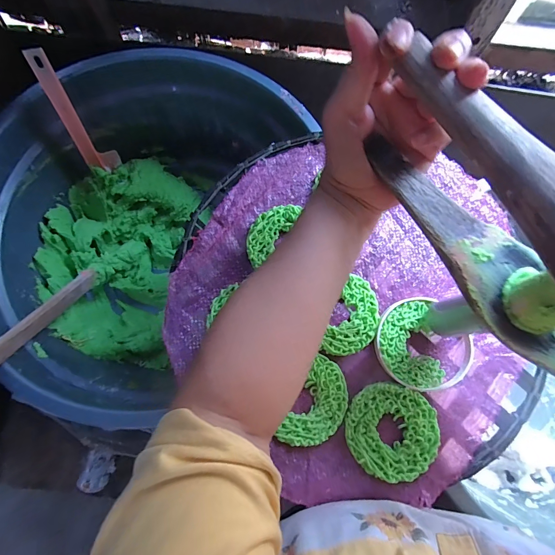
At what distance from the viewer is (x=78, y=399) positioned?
301mm

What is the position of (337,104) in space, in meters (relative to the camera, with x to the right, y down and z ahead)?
(0.038, -0.109, 0.200)

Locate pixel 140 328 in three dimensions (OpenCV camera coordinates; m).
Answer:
(-0.192, 0.071, 0.442)

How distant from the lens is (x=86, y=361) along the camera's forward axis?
14.81 inches

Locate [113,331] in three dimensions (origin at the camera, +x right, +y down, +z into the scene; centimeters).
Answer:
(-22.3, 7.3, 43.1)

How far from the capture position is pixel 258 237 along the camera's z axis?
311 mm

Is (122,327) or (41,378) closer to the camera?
(41,378)

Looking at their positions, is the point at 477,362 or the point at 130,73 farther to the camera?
the point at 130,73

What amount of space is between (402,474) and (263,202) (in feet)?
0.92

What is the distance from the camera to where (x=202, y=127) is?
46.6cm

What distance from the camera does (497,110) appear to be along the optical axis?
16.2cm

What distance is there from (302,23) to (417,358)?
447 mm

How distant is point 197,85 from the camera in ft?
1.30

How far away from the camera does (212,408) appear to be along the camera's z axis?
0.18 metres

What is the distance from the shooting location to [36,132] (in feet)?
1.23

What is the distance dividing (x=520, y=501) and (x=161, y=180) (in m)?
0.63

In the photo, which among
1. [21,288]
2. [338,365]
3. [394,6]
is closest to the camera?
[338,365]

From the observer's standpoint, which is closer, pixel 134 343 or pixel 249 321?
pixel 249 321

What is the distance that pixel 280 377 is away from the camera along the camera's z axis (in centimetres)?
20.7

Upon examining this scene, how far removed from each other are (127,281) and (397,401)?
392 millimetres

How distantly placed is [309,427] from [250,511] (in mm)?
139

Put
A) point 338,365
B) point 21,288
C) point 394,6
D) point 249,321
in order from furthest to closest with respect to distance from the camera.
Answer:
point 394,6 → point 21,288 → point 338,365 → point 249,321

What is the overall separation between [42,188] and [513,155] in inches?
19.52
